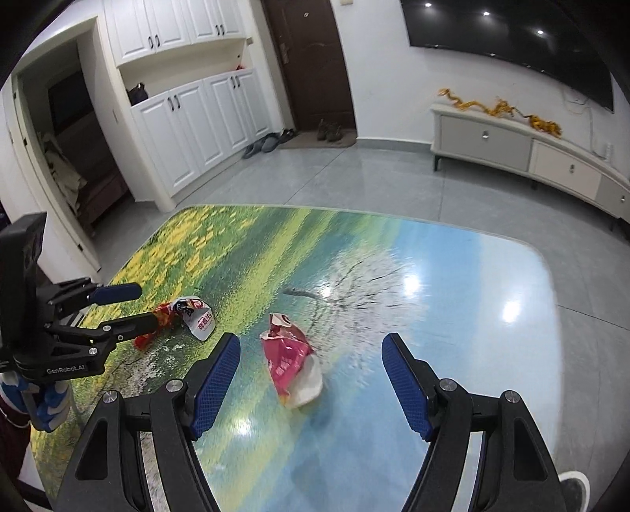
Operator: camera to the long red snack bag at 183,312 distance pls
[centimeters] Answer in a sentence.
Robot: In this image, the depth of the long red snack bag at 183,312 is roughly 20.6 centimeters.
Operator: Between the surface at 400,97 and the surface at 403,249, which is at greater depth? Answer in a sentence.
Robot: Measured from the camera, the farther of the surface at 400,97 and the surface at 403,249 is the surface at 400,97.
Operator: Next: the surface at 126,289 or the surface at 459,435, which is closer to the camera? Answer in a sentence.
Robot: Comparing how far the surface at 126,289 and the surface at 459,435 are from the camera, the nearer is the surface at 459,435.
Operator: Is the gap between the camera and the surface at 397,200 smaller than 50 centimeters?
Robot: No
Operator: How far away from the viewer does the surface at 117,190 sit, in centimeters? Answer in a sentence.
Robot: Relative to the camera, the surface at 117,190 sits at a depth of 235.1 centimeters.
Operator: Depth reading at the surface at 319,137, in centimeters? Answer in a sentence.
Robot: The distance from the camera to the surface at 319,137 is 205.5 centimeters.
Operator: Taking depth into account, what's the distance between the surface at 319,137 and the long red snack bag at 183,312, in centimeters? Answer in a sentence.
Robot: The real-world distance between the surface at 319,137 and the long red snack bag at 183,312 is approximately 229.8 centimeters.
